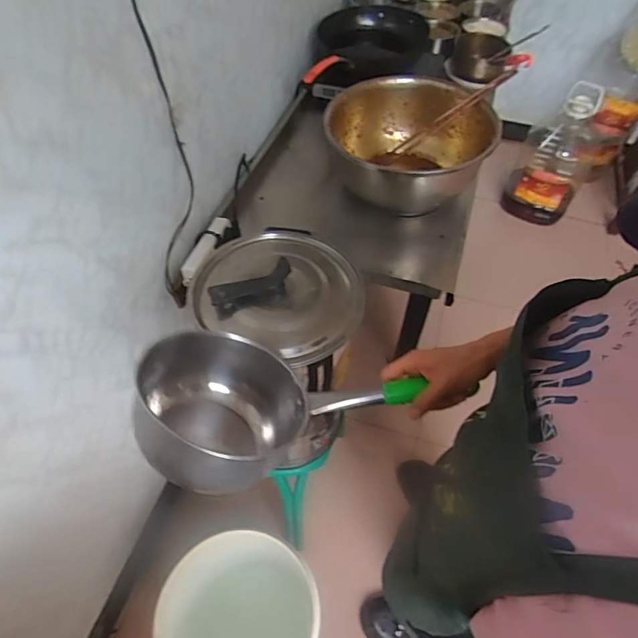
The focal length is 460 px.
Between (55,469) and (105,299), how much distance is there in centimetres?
29.0

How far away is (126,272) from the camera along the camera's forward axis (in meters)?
0.805

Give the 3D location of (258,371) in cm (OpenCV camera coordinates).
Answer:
(-7.3, 6.3, 55.8)

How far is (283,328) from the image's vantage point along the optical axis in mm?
634

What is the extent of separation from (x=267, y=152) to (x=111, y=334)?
0.608 m

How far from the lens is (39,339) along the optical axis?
648 mm

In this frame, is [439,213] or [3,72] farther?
[439,213]

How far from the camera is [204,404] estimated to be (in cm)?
56.7

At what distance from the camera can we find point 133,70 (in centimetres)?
68.2

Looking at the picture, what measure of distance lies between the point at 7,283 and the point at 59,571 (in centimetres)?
58.3

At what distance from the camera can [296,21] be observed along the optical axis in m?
1.235

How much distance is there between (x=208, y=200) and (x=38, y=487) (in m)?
0.623

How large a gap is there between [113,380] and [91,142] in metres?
0.422

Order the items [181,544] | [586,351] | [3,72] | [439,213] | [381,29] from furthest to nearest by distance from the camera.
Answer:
[381,29] > [181,544] > [439,213] > [3,72] > [586,351]

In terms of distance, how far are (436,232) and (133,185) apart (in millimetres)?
651

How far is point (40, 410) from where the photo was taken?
692 millimetres

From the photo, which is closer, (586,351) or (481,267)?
(586,351)

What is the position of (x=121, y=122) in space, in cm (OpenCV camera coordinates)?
(-29.0, -28.8, 68.2)

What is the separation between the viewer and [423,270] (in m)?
1.005

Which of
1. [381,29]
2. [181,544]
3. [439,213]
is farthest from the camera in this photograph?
[381,29]

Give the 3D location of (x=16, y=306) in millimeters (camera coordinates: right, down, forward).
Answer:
(-389, -16, 598)

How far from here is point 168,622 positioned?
865mm

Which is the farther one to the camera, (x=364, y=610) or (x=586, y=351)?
(x=364, y=610)
